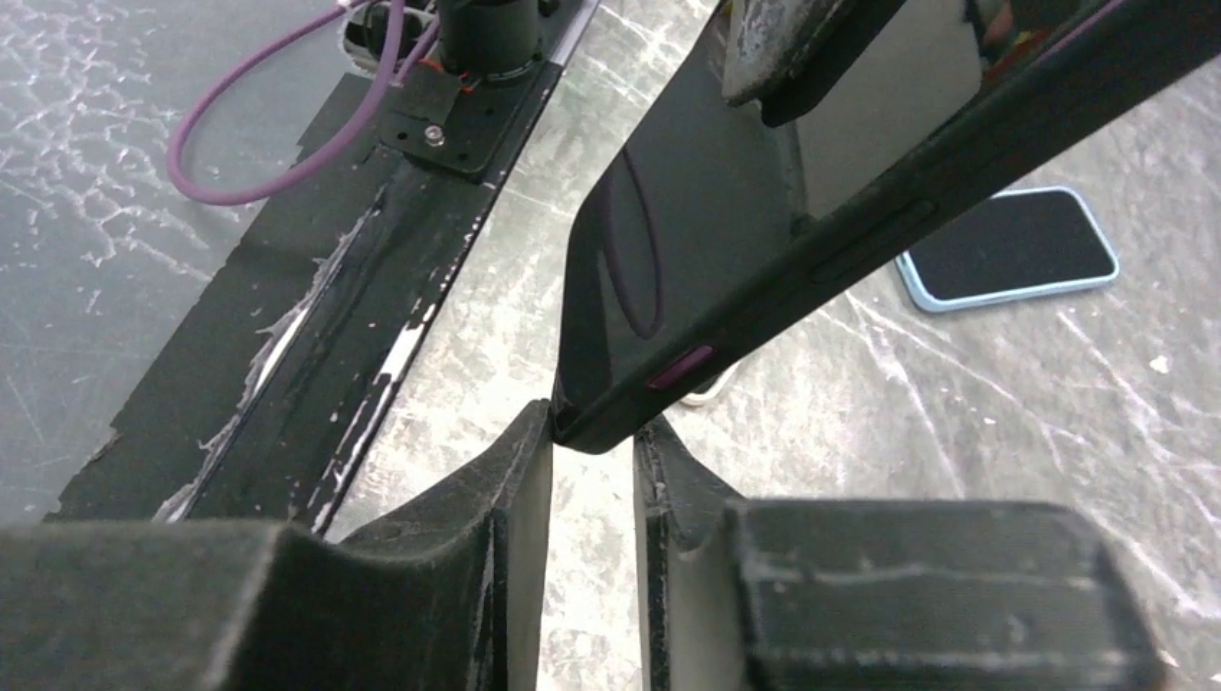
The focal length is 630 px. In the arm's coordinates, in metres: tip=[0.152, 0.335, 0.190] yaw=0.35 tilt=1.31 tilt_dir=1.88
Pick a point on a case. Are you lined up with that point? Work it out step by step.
Case: at (720, 216)
Spot straight below the gripper: (597, 421)
Gap right in the image: about 0.014 m
Gap up in the image: about 0.015 m
Image right, in the arm's axes = (cos(yaw), sin(yaw)) = (cos(0.35), sin(0.35)) = (0.939, 0.343)
Image up, in the arm's axes = (-sin(yaw), cos(yaw)) = (-0.343, 0.939)
Move = gap right * image right + gap up * image up = 0.014 * (0.939, 0.343) + 0.015 * (-0.343, 0.939) = (0.008, 0.019) m
New position = tip + move = (0.152, 0.335) + (0.008, 0.019) = (0.160, 0.354) m
Distance to move = sqrt(0.008^2 + 0.019^2) = 0.021 m
Lined up (within 0.02 m)? 0.021 >= 0.02, so no
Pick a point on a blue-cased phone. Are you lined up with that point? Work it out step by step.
Blue-cased phone: at (1008, 248)
Spot straight below the gripper: (597, 421)
Gap right in the image: about 0.280 m
Gap up in the image: about 0.181 m
Image right, in the arm's axes = (cos(yaw), sin(yaw)) = (cos(0.35), sin(0.35)) = (0.939, 0.343)
Image up, in the arm's axes = (-sin(yaw), cos(yaw)) = (-0.343, 0.939)
Move = gap right * image right + gap up * image up = 0.280 * (0.939, 0.343) + 0.181 * (-0.343, 0.939) = (0.201, 0.266) m
New position = tip + move = (0.152, 0.335) + (0.201, 0.266) = (0.353, 0.601) m
Distance to move = sqrt(0.201^2 + 0.266^2) = 0.333 m
Lined up (within 0.02 m)? 0.333 >= 0.02, so no
